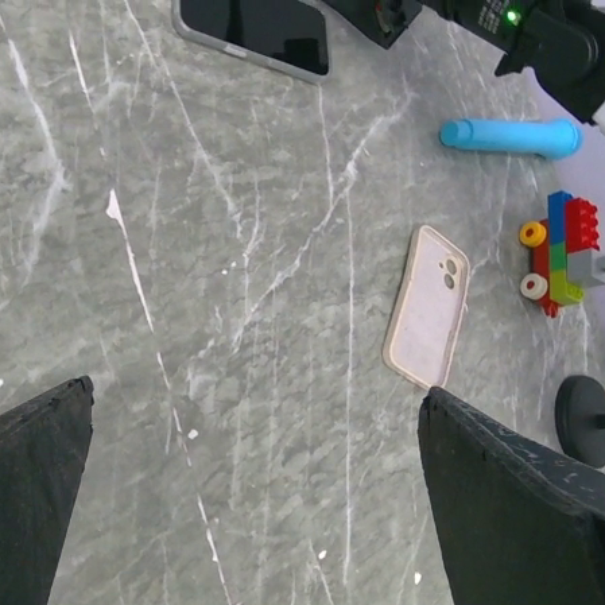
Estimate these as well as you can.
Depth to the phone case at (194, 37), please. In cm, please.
45.1 centimetres.
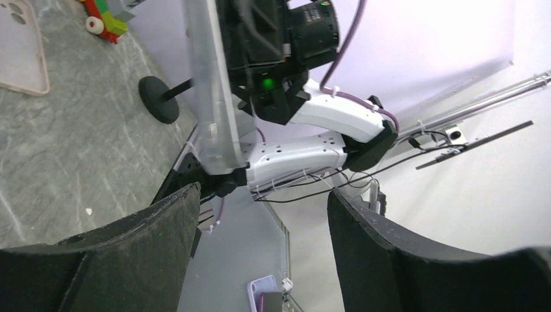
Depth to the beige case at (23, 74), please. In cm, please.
35.2 centimetres.
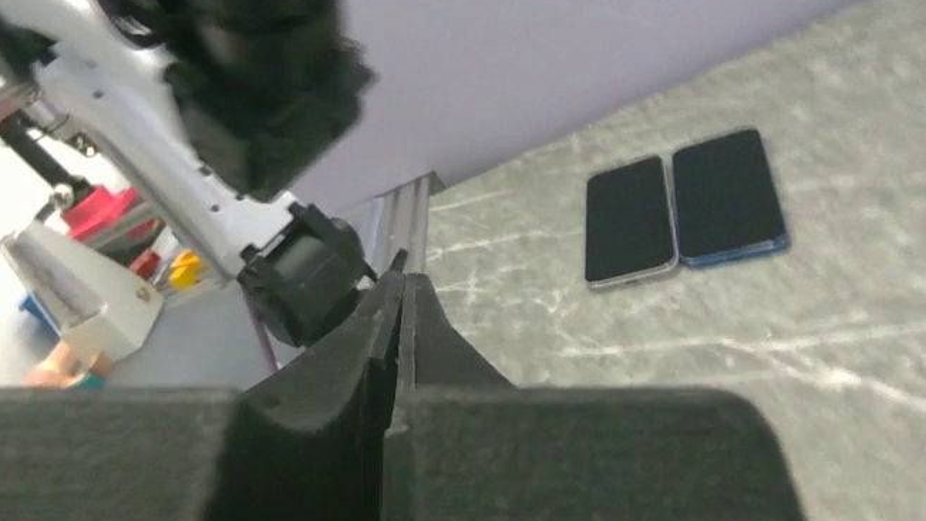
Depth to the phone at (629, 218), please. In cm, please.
50.0 centimetres.
